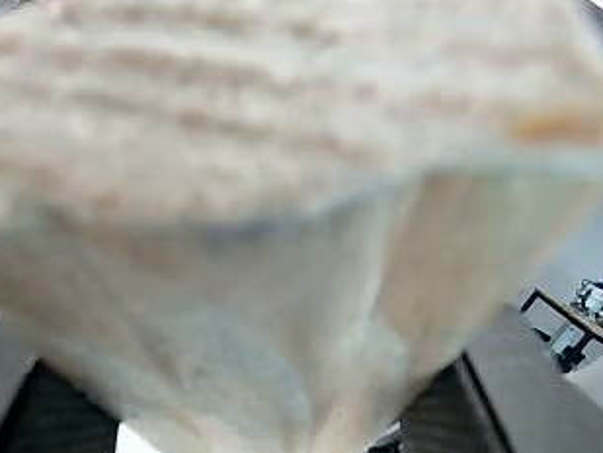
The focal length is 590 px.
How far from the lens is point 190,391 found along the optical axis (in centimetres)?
6.2

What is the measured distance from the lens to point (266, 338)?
55mm

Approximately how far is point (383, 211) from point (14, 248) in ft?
0.099

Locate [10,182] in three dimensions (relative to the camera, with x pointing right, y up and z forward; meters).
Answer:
(-0.024, 0.004, 0.046)

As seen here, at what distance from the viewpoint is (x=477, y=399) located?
6.3 cm

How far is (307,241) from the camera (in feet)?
0.152

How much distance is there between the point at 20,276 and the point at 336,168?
0.094 ft

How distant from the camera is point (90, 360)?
0.195 feet

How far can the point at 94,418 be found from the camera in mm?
74

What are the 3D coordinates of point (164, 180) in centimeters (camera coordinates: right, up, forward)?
(-1.1, 0.4, 4.6)

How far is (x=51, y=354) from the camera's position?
59 millimetres

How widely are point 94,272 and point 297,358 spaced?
21 mm

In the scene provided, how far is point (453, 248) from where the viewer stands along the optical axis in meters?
0.052

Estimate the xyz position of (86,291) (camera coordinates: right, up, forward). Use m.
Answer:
(-0.019, -0.006, 0.050)

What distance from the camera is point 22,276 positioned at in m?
0.049
